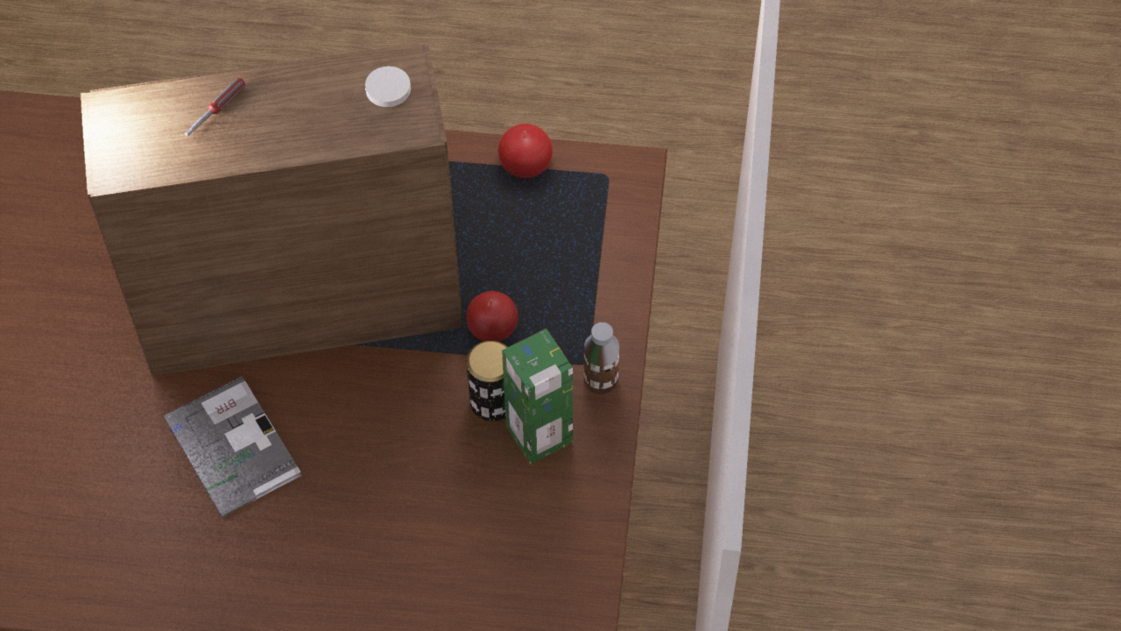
Could you tell me how far apart the bottle located at (601, 359) and the screwdriver located at (220, 102) really are?
[A] 1.34 m
[B] 0.64 m
[B]
Give the 3D distance separating the cap located at (388, 86) and the spot at (824, 72).
[A] 0.46 m
[B] 0.86 m
[C] 2.99 m
[D] 1.60 m
[D]
From the spot at (68, 513), how far is the can located at (486, 380)?
[A] 0.61 m
[B] 1.00 m
[C] 1.64 m
[A]
Find the depth of the cap located at (388, 86).
[A] 0.77 m
[B] 1.42 m
[C] 2.61 m
[D] 0.42 m
[C]
Give me the depth of the bottle located at (601, 359).
[A] 2.82 m
[B] 5.11 m
[A]
Is the spot at (68, 513) further away from the camera than the spot at (824, 72)?
[A] No
[B] Yes
[A]
The can located at (486, 380) is how far from the camera?
[A] 1.61 m
[B] 0.93 m
[C] 2.78 m
[D] 4.80 m
[C]
